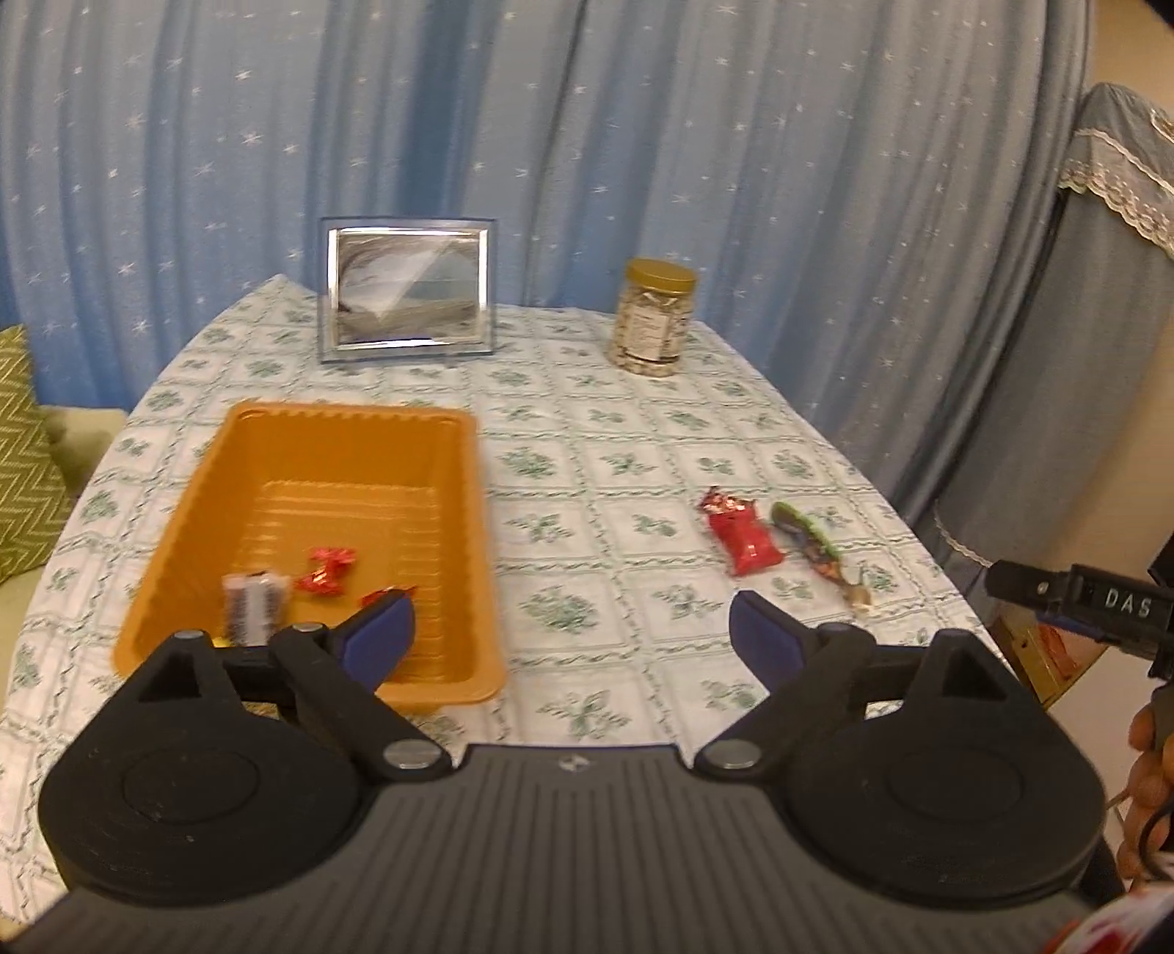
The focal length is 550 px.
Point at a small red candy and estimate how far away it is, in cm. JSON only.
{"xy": [735, 525], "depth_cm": 45.7}
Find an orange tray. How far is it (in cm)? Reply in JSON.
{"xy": [291, 478], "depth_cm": 42.9}
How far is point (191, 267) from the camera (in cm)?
73.6
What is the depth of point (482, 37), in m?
0.641
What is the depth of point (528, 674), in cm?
33.1
